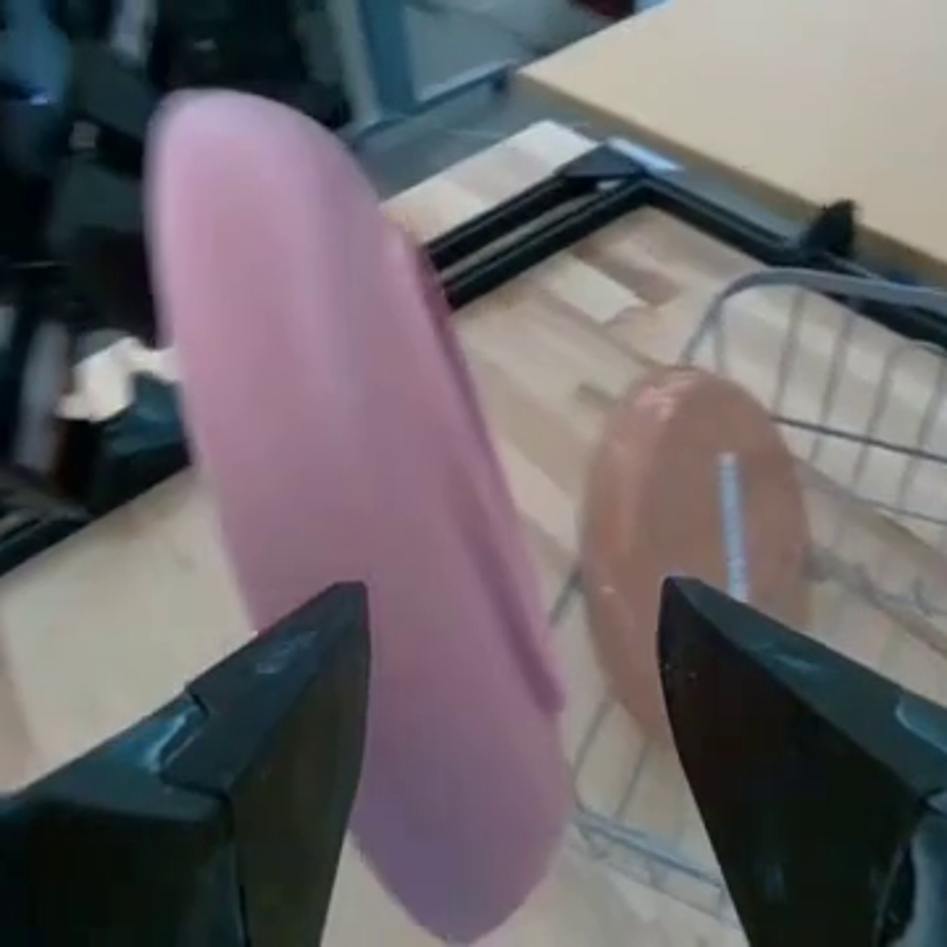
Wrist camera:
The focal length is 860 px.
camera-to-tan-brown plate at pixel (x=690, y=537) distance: 37.7 centimeters.
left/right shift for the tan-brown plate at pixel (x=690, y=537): Right 9.8 centimeters.
